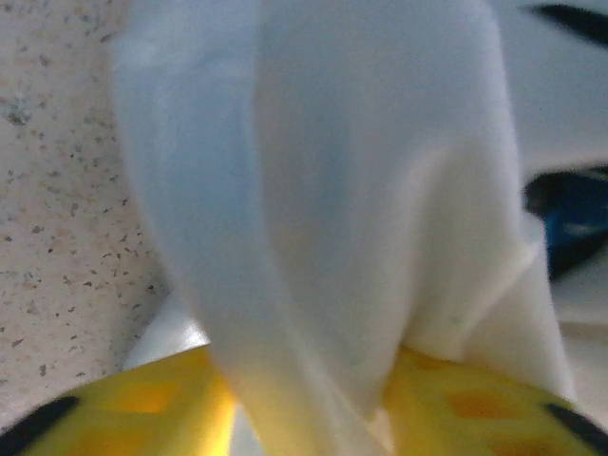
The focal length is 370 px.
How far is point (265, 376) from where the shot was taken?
0.07 meters

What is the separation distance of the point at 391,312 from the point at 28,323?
134 millimetres

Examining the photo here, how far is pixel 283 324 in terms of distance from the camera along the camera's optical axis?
0.227 ft

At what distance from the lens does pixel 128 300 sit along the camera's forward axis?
0.492 ft

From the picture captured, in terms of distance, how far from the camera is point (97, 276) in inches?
5.63

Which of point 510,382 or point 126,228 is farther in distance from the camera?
point 126,228

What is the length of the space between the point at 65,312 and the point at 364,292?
12.4 cm

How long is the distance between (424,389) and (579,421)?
2.4 centimetres

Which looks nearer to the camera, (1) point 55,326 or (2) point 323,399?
(2) point 323,399

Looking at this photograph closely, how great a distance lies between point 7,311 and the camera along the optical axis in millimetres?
130

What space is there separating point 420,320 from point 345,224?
2.5cm

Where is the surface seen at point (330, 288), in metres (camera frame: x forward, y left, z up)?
(0.072, -0.005, -0.012)

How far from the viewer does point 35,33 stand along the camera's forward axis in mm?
124

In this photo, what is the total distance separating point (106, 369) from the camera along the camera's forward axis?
5.87 inches

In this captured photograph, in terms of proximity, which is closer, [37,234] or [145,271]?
[37,234]

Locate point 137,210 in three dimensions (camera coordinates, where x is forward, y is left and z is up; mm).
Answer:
(147, 66, 7)

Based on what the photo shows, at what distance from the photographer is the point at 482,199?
0.07 meters
